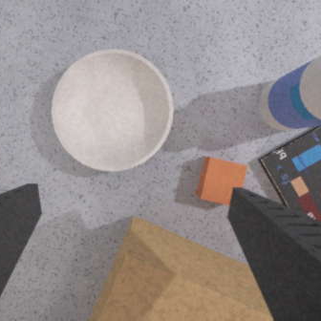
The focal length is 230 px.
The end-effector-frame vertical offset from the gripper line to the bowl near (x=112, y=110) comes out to 2.7 cm up.
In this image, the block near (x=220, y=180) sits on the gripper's right.
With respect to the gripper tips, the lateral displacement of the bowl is 2.0 cm to the left.
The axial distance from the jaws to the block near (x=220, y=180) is 6.1 cm.
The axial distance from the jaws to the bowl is 9.7 cm.
